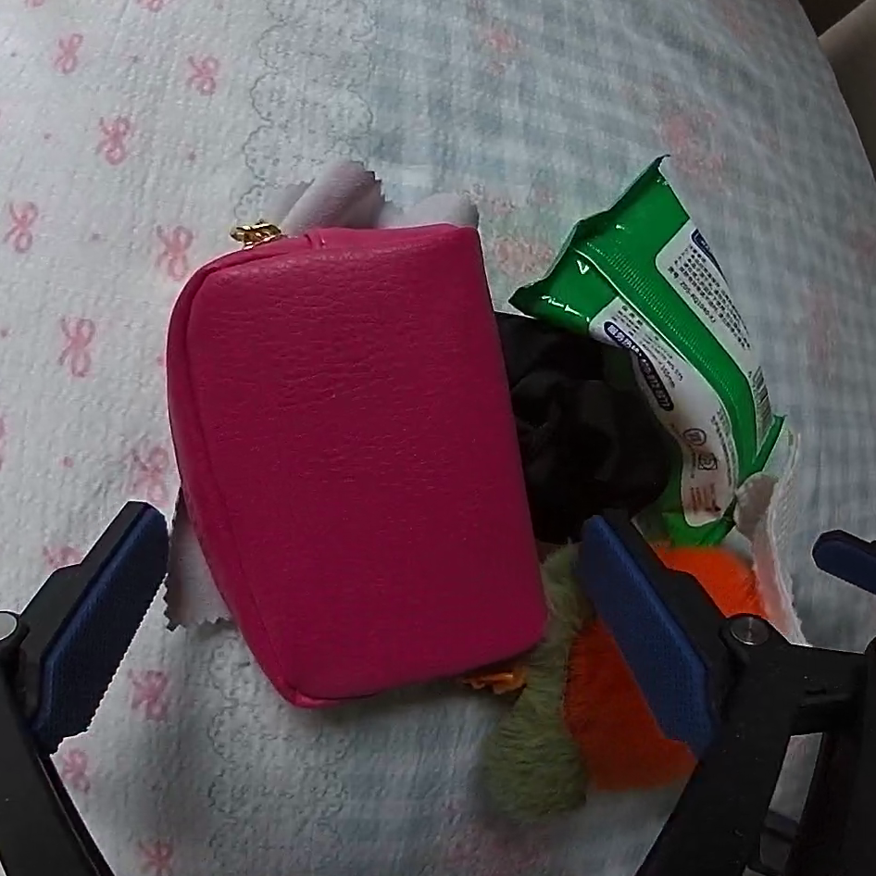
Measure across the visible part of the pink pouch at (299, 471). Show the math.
Physical size: about 6.7 cm
Edges: (184, 493), (514, 431)
Size in pixels = sqrt((514 - 184)^2 + (493 - 431)^2) = 336 px
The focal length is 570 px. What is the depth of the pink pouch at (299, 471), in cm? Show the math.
Depth = focal length * physical size / size in pixels = 570 * 6.7 / 336 = 11.4 cm
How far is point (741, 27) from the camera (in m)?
0.251
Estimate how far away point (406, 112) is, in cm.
17.5
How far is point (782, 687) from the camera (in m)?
0.053
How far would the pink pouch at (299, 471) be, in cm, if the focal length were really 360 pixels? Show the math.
Depth = focal length * physical size / size in pixels = 360 * 6.7 / 336 = 7.2 cm
